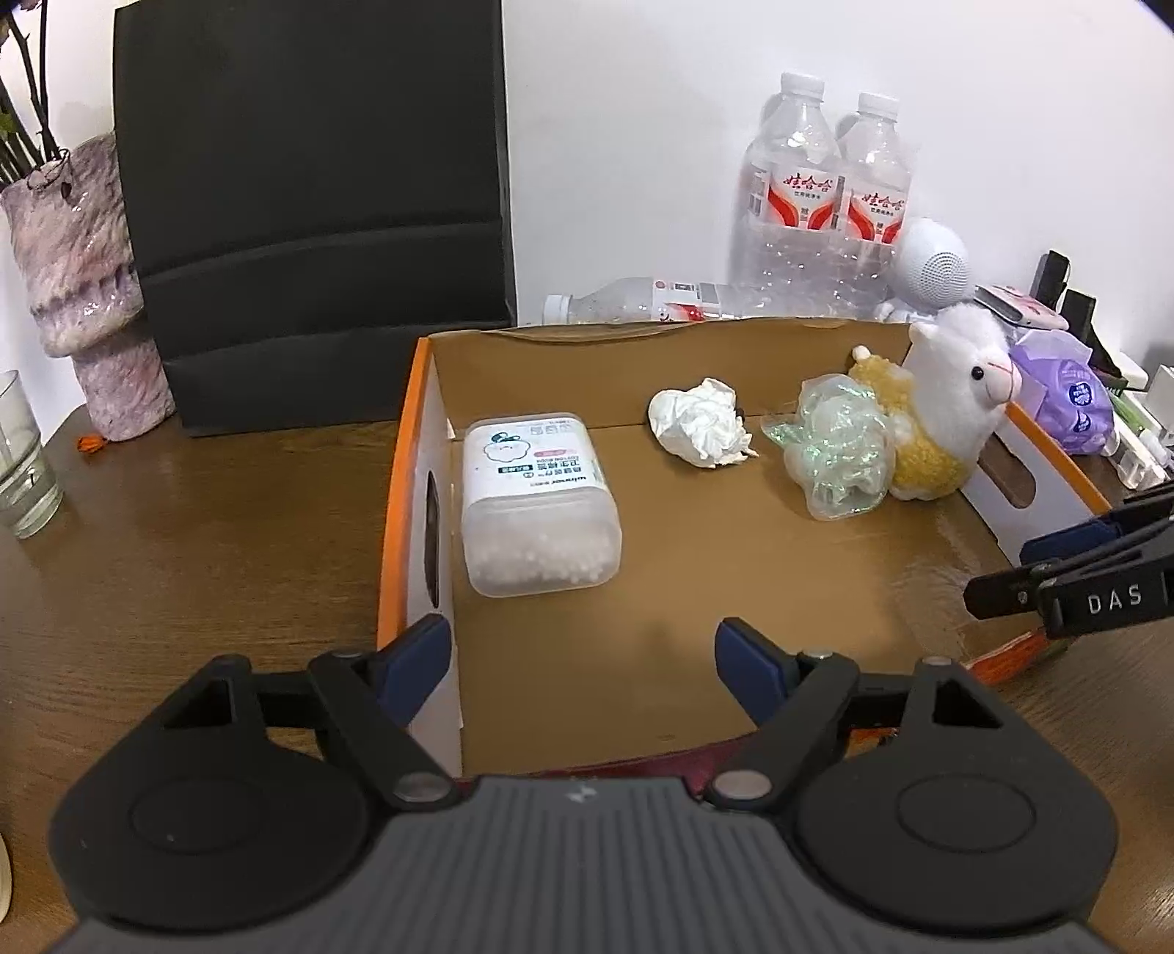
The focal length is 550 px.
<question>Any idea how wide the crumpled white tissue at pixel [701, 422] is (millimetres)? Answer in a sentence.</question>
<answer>A gripper closing on the crumpled white tissue at pixel [701, 422] needs an opening of about 48 mm.</answer>
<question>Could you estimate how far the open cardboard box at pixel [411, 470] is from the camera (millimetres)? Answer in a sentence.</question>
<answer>The open cardboard box at pixel [411, 470] appears at a camera distance of 195 mm.</answer>
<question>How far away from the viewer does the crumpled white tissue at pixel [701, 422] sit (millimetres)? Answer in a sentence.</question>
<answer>Relative to the camera, the crumpled white tissue at pixel [701, 422] sits at a depth of 287 mm.</answer>
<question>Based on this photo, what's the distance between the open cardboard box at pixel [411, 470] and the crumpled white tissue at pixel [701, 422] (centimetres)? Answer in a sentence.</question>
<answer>From the open cardboard box at pixel [411, 470] to the crumpled white tissue at pixel [701, 422] it is 15.9 cm.</answer>
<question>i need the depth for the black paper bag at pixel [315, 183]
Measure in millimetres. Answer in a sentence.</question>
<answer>The z-distance from the camera to the black paper bag at pixel [315, 183] is 235 mm.</answer>
